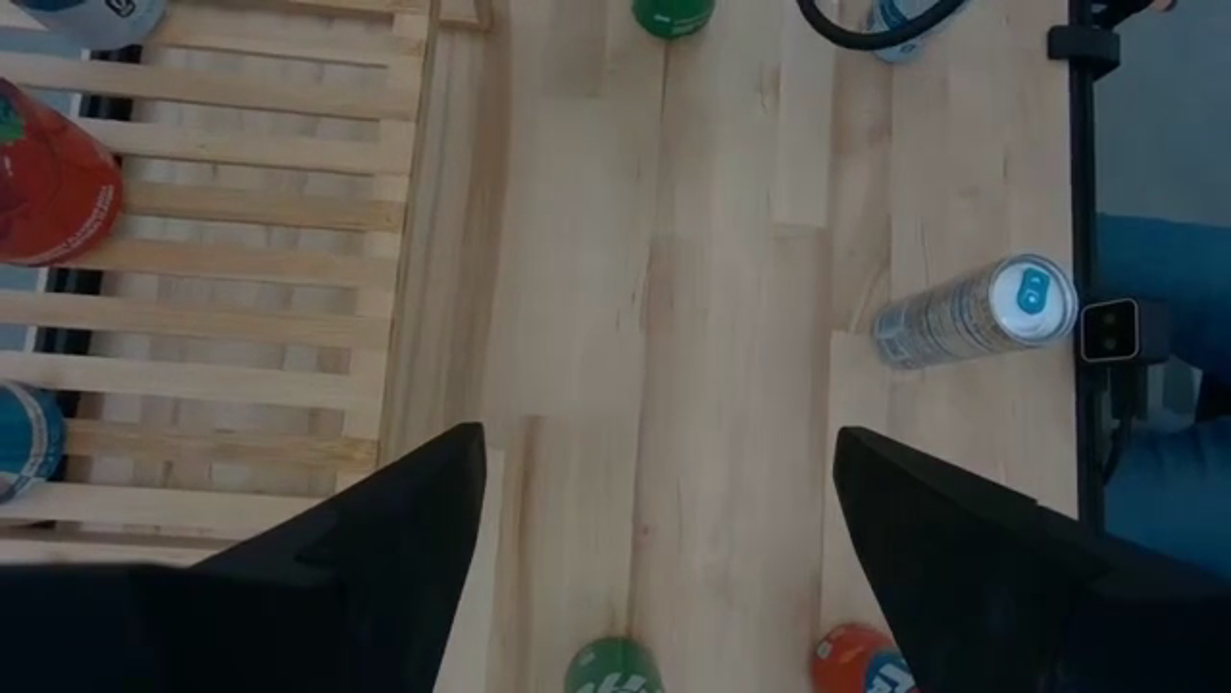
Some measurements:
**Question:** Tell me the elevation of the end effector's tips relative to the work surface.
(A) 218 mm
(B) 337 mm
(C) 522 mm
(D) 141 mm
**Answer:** B

